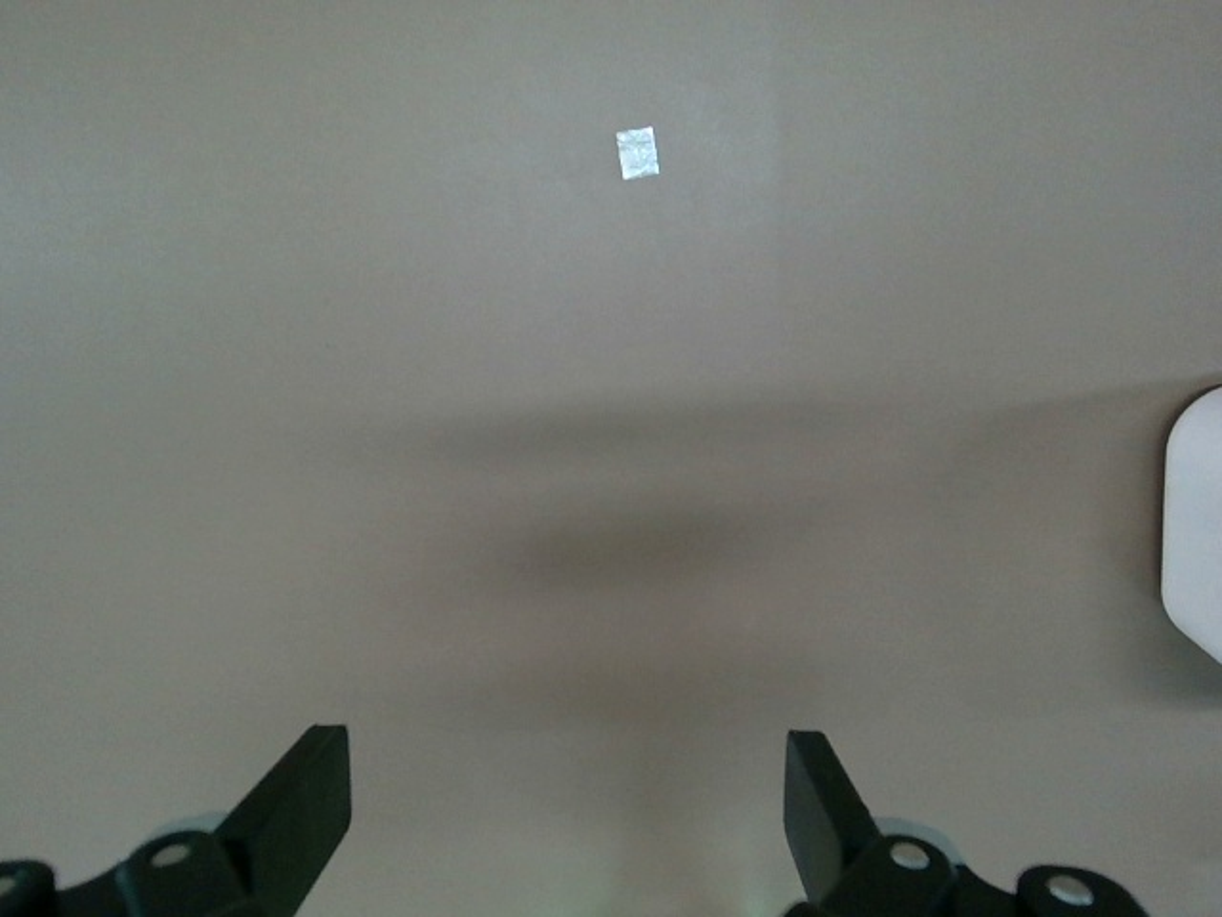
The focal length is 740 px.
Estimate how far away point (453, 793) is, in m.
0.615
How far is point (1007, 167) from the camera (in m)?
0.469
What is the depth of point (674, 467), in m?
0.530
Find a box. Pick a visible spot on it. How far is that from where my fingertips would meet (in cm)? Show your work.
Where the fingertips would meet: at (570, 746), depth ≈ 16.4 cm
Box: at (1194, 526), depth ≈ 48.8 cm
Forward = object depth - fingertip depth = 48.8 - 16.4 = 32.4 cm
Right of the fingertips ≈ 39.4 cm
Down from the fingertips ≈ -2.3 cm
Distance = sqrt(forward^2 + right^2 + down^2) = sqrt(32.4^2 + 39.4^2 + (-2.3)^2) = 51.1 cm
